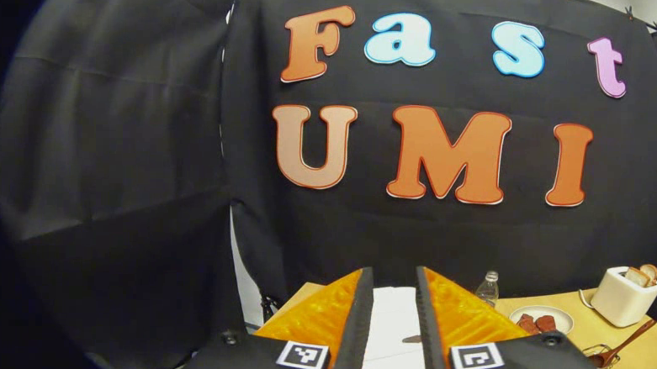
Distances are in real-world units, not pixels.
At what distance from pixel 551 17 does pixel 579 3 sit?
0.685 feet

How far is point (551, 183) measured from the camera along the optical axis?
1.959 feet

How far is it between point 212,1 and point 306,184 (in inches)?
37.39

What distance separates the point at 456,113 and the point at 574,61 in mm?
498

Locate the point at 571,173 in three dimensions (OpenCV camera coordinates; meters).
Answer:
(0.726, -0.019, 0.565)

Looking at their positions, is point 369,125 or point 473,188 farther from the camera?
point 369,125

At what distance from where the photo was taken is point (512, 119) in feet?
2.022

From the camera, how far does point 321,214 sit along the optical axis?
91.7 cm

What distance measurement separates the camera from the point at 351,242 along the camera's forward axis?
0.885 m

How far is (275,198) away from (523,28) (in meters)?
1.142

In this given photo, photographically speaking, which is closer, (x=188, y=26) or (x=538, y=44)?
(x=538, y=44)

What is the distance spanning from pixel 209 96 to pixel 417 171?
0.809m

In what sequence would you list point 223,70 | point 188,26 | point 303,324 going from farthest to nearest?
point 223,70 → point 188,26 → point 303,324

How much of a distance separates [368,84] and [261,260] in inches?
35.75

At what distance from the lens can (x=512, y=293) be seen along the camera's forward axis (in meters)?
0.683

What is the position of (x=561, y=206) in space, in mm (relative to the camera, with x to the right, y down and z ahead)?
(700, 99, 592)

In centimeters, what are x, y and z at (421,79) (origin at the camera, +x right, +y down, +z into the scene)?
(26.4, -35.5, 70.3)

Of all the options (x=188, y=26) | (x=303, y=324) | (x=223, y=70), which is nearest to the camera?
(x=303, y=324)

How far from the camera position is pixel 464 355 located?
0.054 meters

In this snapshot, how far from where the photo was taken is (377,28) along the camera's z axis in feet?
2.394

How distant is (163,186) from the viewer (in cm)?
70.6

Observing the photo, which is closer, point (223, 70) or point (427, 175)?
point (427, 175)

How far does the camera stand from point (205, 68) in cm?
86.4
